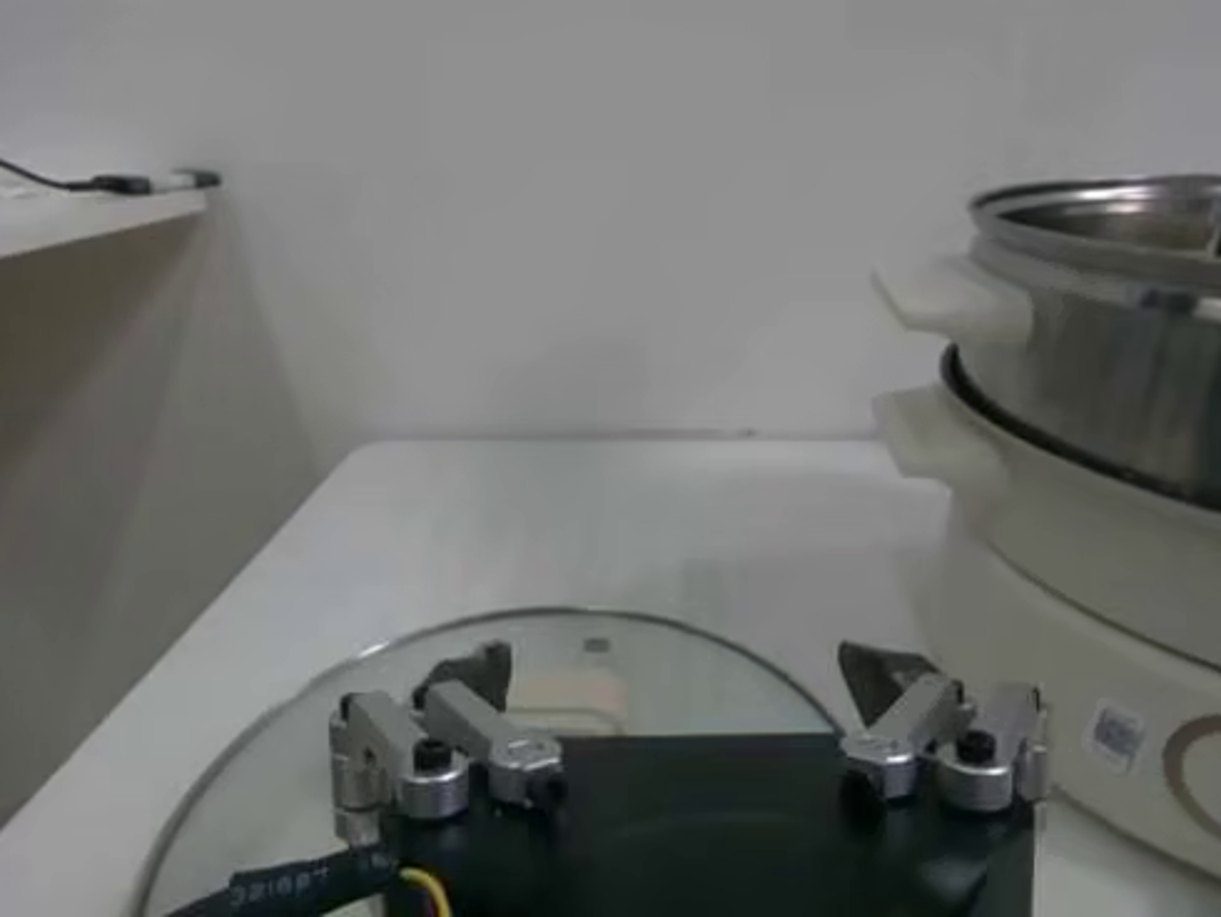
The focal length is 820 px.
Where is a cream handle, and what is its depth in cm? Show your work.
Pixel: (958, 305)
Edge pixels: (883, 300), (1030, 300)
Size in pixels = 1030 - 883 = 147 px
Actual size ≈ 5.2 cm
Distance from the camera = focal length · actual size / size in pixels = 820 · 5.2 / 147 = 29.0 cm
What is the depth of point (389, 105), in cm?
59.7
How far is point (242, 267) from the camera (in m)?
0.652
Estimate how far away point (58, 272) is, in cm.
65.7
